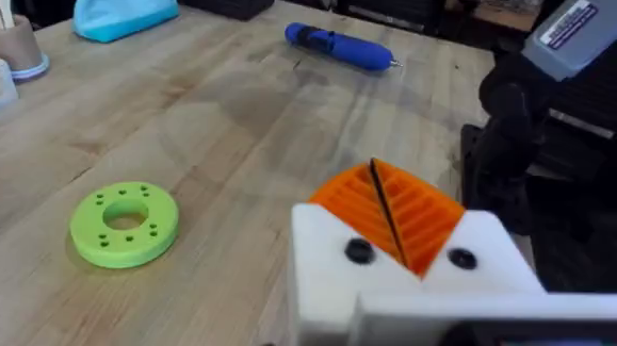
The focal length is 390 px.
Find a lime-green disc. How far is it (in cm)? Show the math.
Pixel: (113, 248)
Edges: (70, 225), (177, 225)
Size in pixels = 177 - 70 = 107 px
Physical size ≈ 8.6 cm
Distance from the camera = focal length × physical size / size in pixels = 390 × 8.6 / 107 = 31.3 cm
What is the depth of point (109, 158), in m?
0.422
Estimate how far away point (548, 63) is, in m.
0.380
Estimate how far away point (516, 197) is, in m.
0.432
